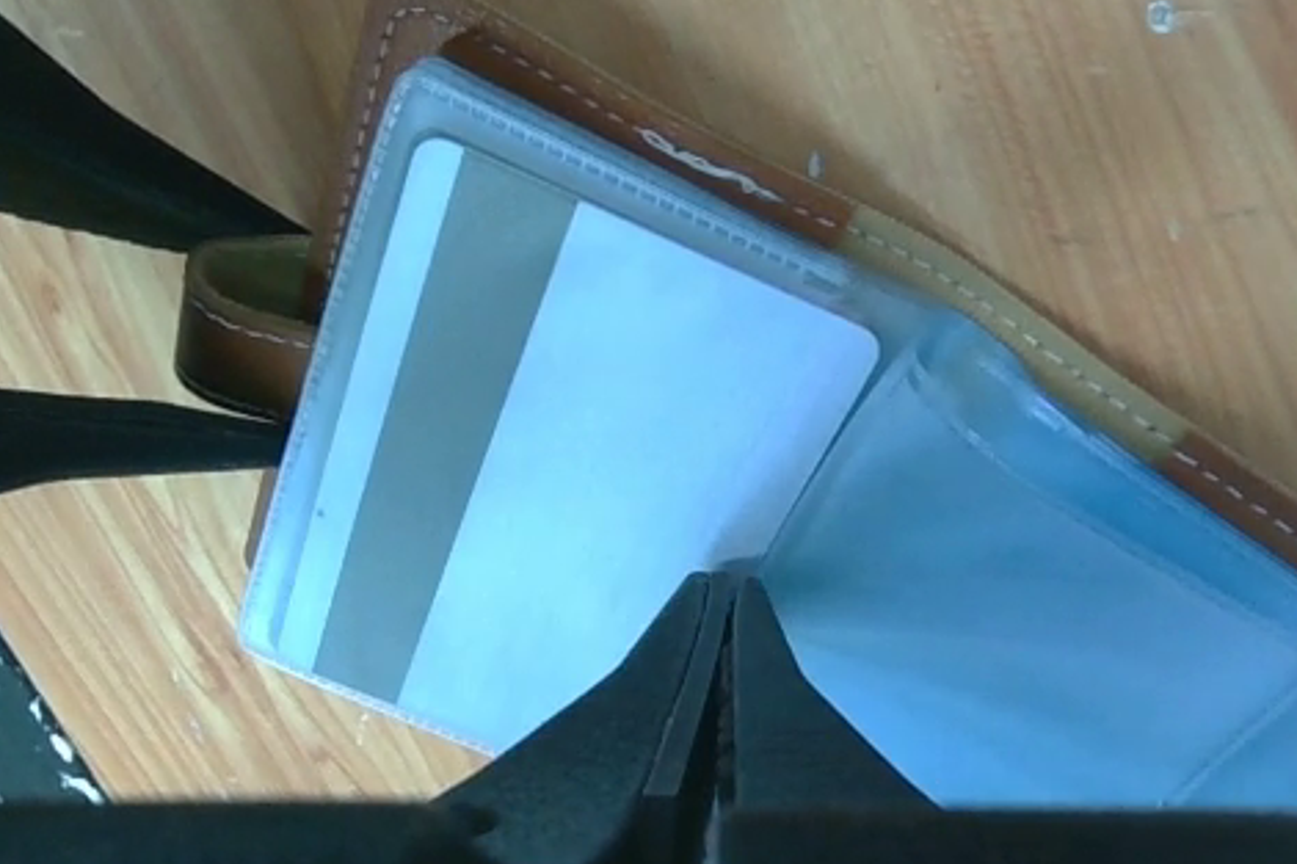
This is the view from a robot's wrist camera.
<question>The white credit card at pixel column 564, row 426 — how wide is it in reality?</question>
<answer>5.4 cm</answer>
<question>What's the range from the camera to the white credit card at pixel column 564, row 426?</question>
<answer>14.1 cm</answer>
